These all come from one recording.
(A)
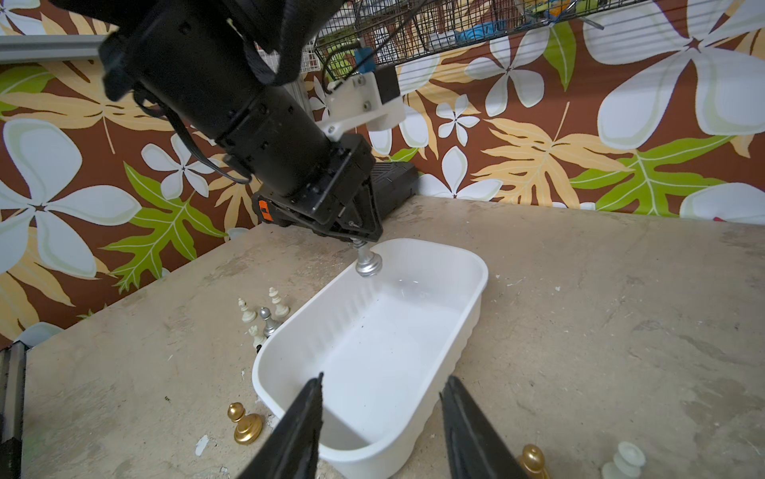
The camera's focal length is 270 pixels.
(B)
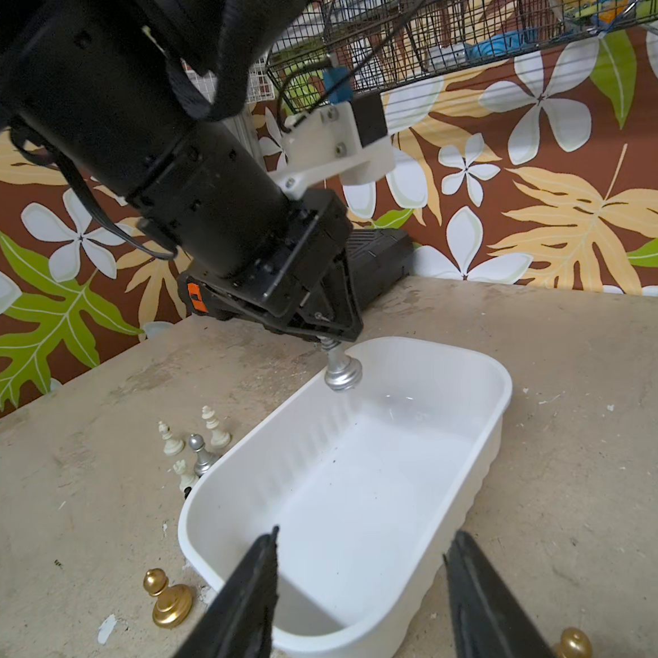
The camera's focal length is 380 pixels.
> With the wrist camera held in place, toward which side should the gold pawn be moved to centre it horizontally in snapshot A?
right
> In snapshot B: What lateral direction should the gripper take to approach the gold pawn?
left
